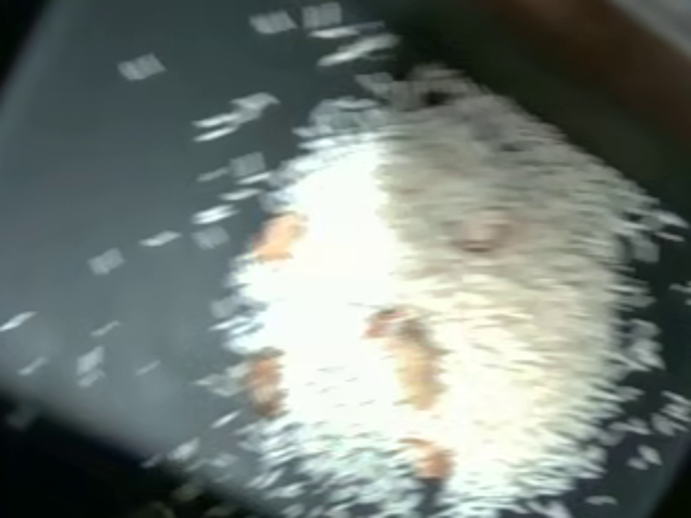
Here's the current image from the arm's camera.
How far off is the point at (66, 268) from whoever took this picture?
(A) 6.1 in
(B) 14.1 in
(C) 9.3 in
C

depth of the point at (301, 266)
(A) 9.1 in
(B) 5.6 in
A

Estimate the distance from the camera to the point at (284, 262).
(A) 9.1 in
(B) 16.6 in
A

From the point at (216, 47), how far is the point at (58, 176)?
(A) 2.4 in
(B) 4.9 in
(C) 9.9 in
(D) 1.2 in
A

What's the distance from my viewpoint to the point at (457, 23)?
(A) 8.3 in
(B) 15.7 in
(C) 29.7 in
A

